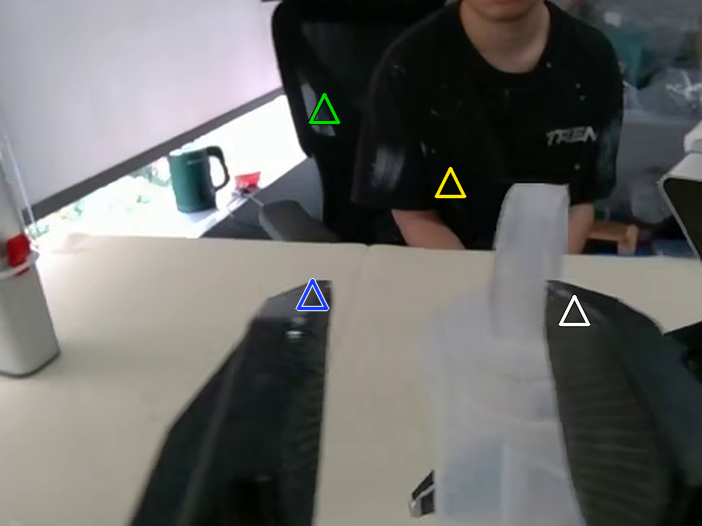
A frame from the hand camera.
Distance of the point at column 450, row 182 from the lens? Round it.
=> ~94cm
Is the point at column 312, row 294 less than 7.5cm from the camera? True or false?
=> false
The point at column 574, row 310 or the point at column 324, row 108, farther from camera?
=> the point at column 324, row 108
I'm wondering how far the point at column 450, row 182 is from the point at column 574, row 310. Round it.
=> ~86cm
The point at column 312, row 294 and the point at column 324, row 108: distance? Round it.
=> ~120cm
